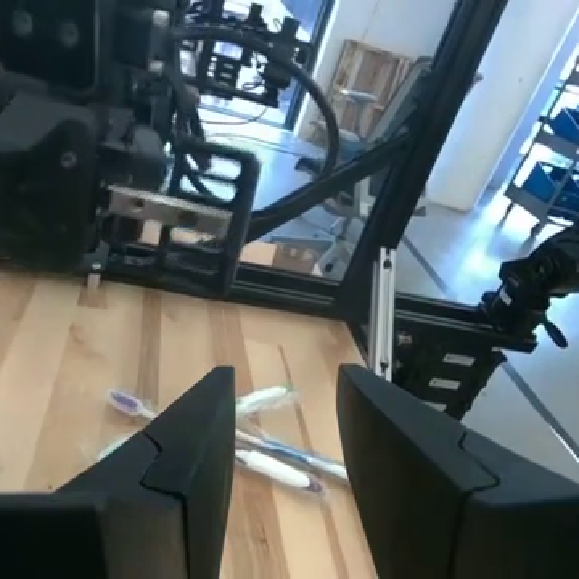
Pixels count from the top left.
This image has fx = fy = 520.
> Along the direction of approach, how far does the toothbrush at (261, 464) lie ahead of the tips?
23.9 cm
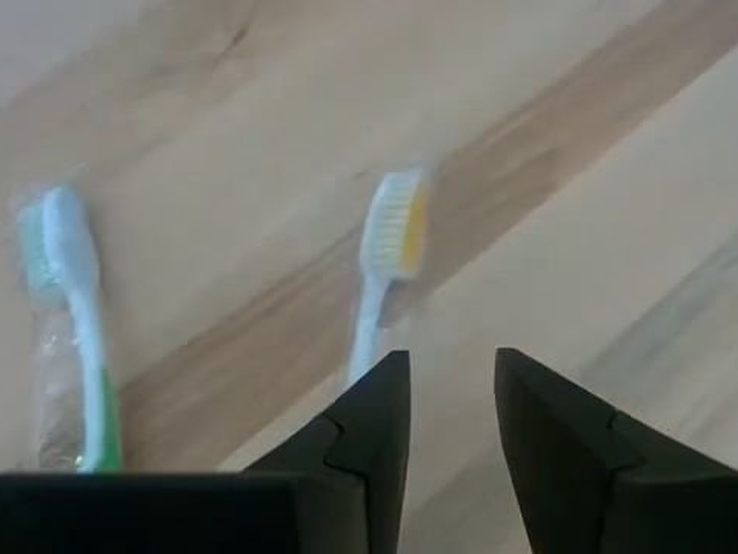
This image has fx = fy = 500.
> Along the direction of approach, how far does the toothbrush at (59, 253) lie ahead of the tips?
4.3 cm
